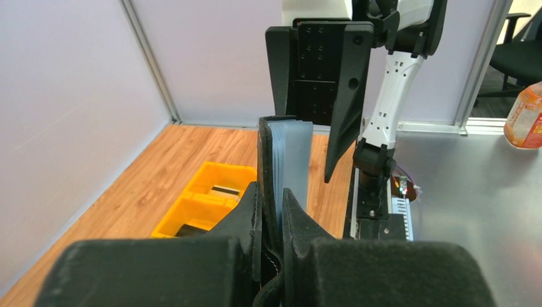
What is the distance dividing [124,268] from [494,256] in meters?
0.692

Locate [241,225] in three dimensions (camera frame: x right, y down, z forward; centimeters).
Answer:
(-1.1, 2.2, 8.9)

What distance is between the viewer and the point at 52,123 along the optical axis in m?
0.688

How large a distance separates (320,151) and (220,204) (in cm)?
35.4

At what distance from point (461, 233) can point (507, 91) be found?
220.1 centimetres

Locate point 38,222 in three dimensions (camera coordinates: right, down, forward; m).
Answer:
(-0.586, 0.164, 0.671)

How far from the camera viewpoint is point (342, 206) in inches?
26.43

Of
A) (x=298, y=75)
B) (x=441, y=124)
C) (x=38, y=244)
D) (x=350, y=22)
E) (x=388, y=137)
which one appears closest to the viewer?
(x=350, y=22)

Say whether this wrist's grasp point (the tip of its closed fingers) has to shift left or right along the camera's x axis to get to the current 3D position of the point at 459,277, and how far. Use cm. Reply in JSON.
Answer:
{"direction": "right", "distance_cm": 2.2}

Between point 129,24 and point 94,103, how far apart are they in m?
0.299

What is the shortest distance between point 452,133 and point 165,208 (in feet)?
2.817

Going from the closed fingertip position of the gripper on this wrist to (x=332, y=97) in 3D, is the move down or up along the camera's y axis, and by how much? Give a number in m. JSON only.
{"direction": "up", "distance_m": 0.073}

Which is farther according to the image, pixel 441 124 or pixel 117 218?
pixel 441 124

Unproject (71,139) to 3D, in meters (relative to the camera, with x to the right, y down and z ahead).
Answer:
(-0.552, -0.045, 0.736)

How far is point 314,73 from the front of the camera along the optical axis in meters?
0.246

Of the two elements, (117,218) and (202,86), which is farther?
(202,86)

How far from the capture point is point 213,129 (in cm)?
100.4

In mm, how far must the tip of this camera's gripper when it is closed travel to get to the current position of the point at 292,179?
26

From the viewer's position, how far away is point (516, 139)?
0.728 m

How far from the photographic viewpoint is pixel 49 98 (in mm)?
676

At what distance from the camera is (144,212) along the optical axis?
741 mm

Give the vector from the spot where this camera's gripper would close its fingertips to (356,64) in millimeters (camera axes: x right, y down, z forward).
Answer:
(64, -90, 65)

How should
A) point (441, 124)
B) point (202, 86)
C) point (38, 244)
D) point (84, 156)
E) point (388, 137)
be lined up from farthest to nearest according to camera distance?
point (202, 86) → point (441, 124) → point (84, 156) → point (38, 244) → point (388, 137)

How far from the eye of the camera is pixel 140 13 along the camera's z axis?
88.6 cm

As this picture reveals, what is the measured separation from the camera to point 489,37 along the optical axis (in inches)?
26.48

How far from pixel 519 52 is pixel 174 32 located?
2374 mm

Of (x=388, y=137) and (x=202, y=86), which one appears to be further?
(x=202, y=86)
